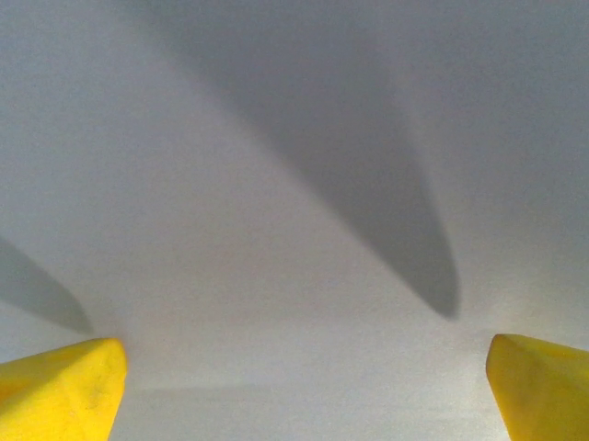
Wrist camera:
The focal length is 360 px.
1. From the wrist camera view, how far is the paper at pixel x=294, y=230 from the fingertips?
The fingertips are 3.5 cm from the paper at pixel x=294, y=230.
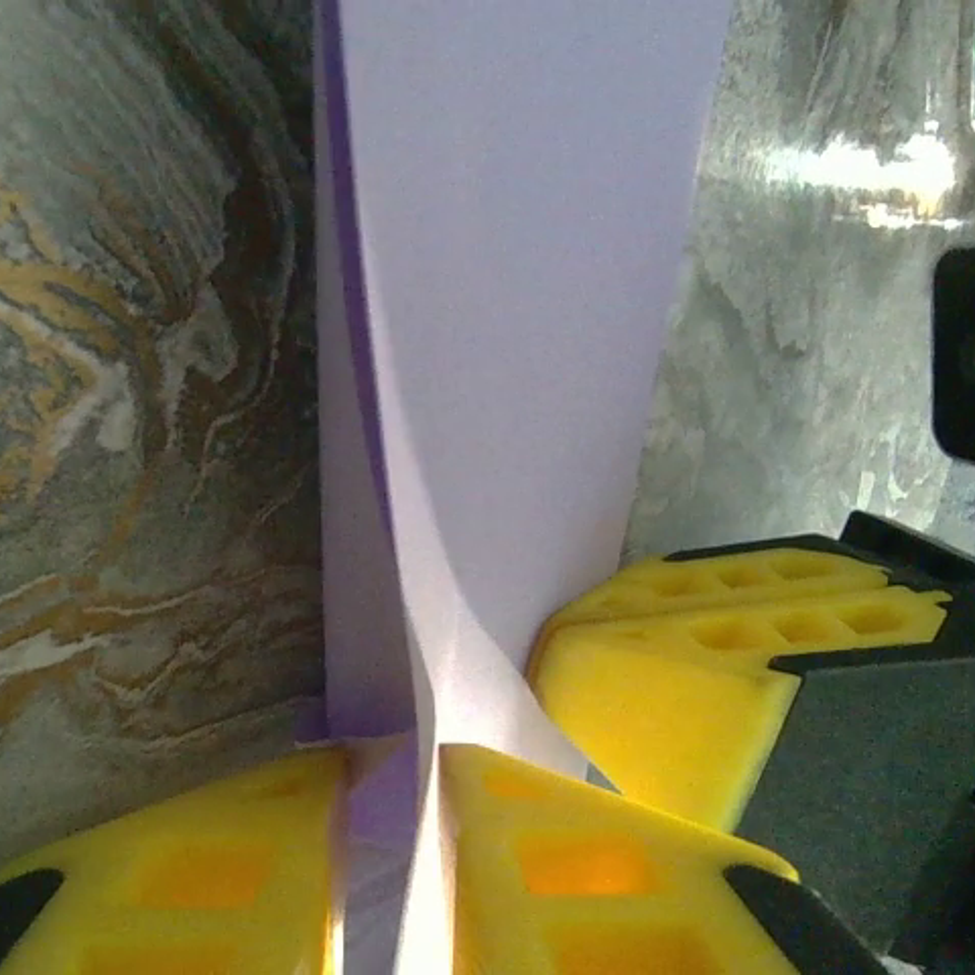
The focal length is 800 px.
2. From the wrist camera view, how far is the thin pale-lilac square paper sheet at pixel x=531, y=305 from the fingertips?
The fingertips are 6.6 cm from the thin pale-lilac square paper sheet at pixel x=531, y=305.
